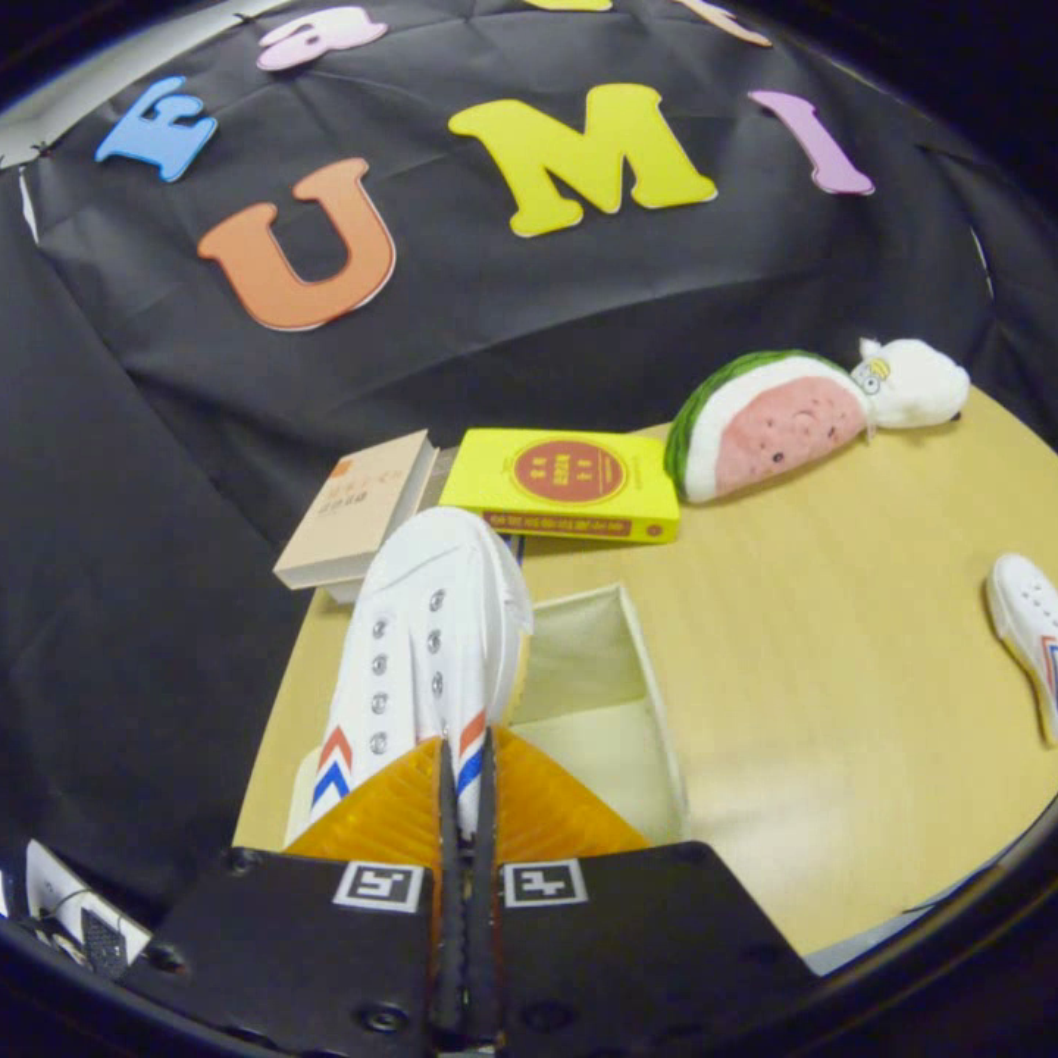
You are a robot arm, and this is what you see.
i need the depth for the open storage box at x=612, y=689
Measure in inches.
Roughly 13.2 inches from the viewpoint.
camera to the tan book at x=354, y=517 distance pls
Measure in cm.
The depth is 55.1 centimeters.
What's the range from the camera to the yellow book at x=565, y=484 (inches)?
Somewhere near 20.3 inches.
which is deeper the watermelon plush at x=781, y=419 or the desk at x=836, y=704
That's the watermelon plush.
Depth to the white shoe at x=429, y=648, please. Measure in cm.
That's 15.9 centimeters.
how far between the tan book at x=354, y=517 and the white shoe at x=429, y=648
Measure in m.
0.417 meters or so.
